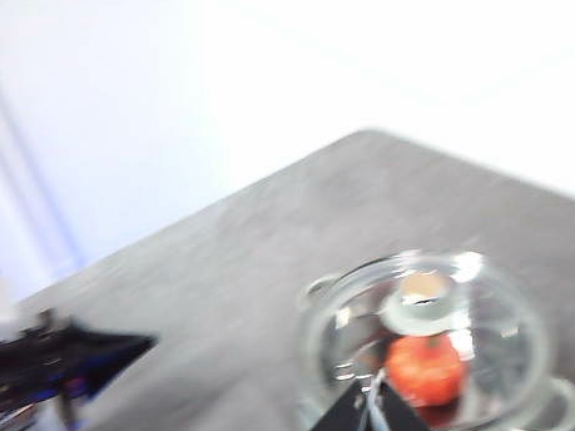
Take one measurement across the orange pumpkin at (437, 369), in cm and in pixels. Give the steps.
Real span ≈ 7.6 cm
Edge pixels: (388, 373), (465, 367)
Span in pixels = √((465 - 388)² + (373 - 367)²) = 77 px
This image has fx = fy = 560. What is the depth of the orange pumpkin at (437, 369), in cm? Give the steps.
Distance from the camera = focal length · real span / span in pixels = 560 · 7.6 / 77 = 55.3 cm
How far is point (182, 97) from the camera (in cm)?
139.1
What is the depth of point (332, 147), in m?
1.107
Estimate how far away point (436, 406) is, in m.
0.568
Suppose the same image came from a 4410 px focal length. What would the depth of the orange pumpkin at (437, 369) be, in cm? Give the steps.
Distance from the camera = focal length · real span / span in pixels = 4410 · 7.6 / 77 = 435.3 cm
